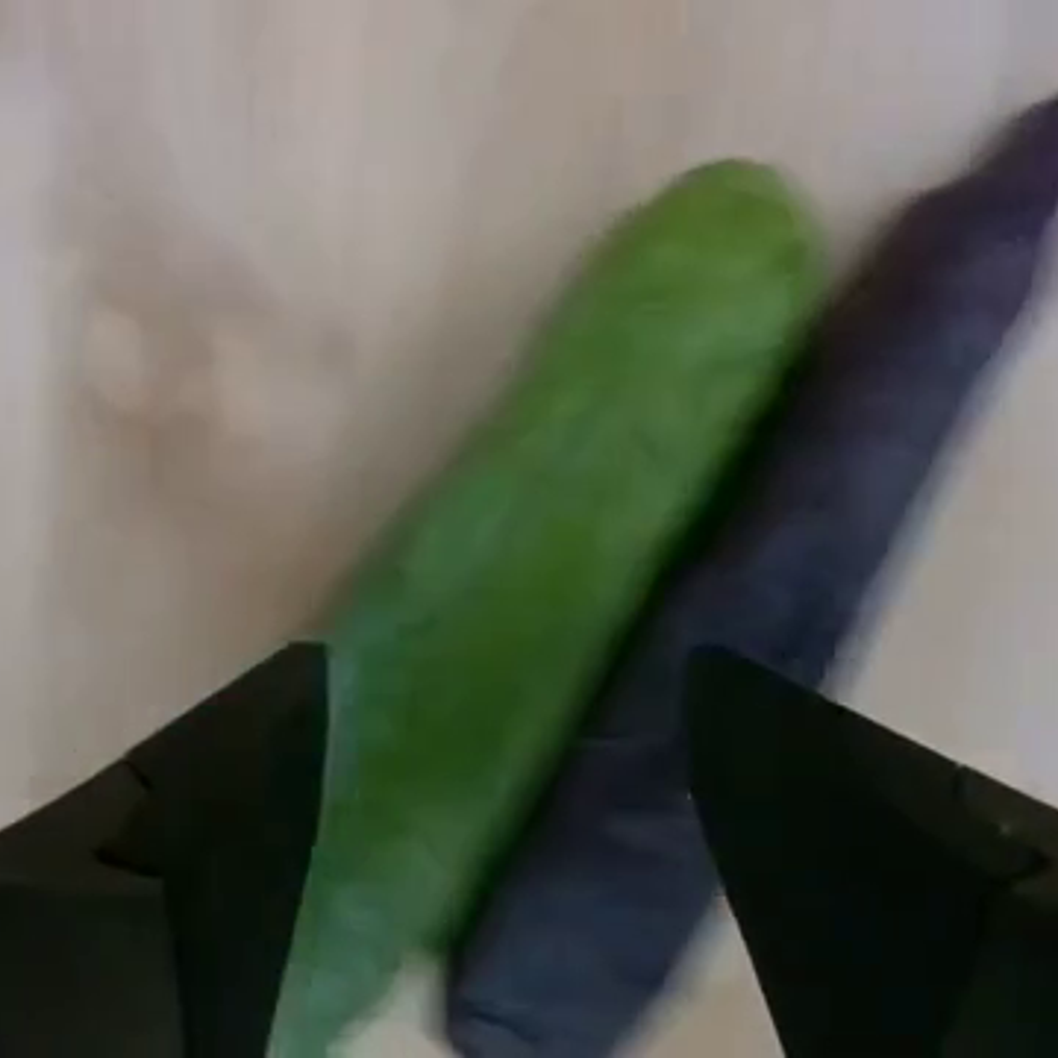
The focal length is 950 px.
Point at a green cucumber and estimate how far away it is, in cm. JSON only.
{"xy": [501, 586], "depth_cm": 13.3}
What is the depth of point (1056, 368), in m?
0.161
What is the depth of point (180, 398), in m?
0.153
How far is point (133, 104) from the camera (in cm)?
14.5
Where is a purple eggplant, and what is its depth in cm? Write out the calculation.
Position in the image: (598, 900)
Opposite edges: (695, 529), (854, 619)
Span in the image = √((854 − 695)² + (619 − 529)²) = 183 px
True span ≈ 2.6 cm
Distance from the camera = focal length × true span / span in the image = 950 × 2.6 / 183 = 13.5 cm
